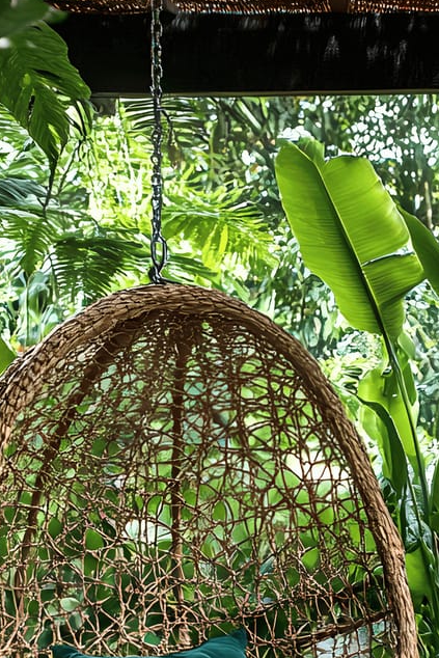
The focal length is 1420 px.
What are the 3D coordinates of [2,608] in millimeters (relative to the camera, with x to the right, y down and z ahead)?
(-477, 612, 3079)

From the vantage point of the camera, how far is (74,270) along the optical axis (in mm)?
3575

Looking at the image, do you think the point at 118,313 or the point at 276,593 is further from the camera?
the point at 276,593

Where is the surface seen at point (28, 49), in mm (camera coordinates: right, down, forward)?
(-310, -450, 2385)

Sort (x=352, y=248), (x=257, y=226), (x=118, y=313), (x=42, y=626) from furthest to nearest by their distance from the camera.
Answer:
1. (x=257, y=226)
2. (x=352, y=248)
3. (x=42, y=626)
4. (x=118, y=313)

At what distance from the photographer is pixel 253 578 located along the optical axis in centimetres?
346

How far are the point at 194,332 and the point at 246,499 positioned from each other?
70cm

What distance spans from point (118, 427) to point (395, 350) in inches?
37.2

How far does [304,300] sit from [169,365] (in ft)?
11.3

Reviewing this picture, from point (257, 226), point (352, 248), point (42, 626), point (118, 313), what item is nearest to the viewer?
point (118, 313)

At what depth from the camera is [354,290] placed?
12.9ft

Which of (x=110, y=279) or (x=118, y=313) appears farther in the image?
(x=110, y=279)

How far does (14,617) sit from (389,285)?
55.4 inches

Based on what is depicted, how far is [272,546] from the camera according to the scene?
3.42 m

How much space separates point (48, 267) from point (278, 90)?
118 cm

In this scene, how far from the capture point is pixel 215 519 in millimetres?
3675

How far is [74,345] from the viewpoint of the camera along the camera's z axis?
267cm

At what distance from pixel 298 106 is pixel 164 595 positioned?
4583 millimetres

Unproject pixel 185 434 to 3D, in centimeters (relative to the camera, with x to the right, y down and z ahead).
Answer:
(-9, 27, 361)

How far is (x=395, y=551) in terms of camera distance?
9.61 feet

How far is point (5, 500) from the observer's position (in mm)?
3320

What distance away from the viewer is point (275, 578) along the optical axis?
3531 mm
